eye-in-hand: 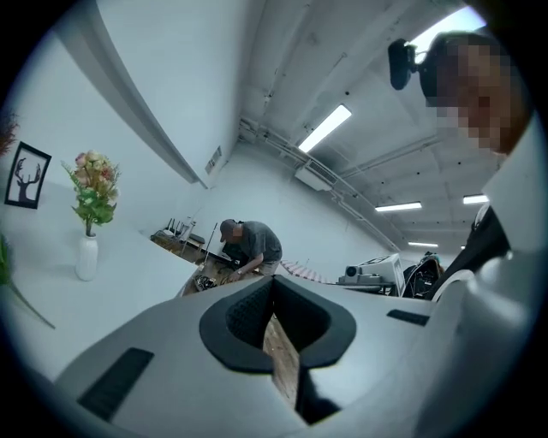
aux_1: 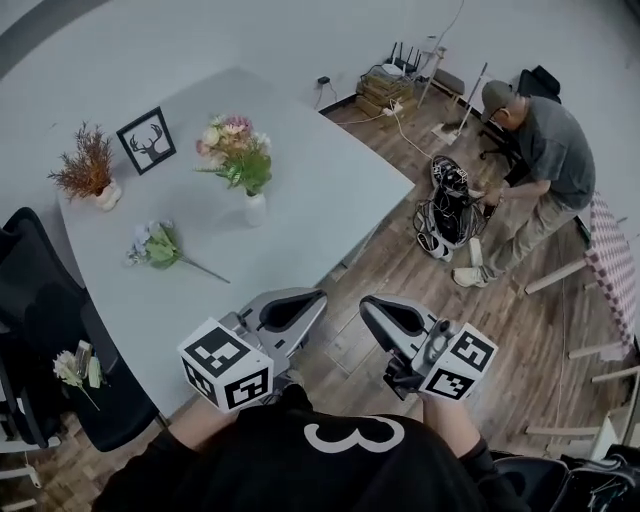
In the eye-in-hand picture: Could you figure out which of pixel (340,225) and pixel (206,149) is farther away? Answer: pixel (340,225)
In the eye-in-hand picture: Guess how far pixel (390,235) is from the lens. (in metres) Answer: 4.11
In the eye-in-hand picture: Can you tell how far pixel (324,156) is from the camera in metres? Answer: 2.80
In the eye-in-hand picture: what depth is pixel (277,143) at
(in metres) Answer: 2.81
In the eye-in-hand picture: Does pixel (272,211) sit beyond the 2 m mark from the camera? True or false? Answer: True.
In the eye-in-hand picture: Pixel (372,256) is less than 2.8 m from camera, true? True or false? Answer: False.
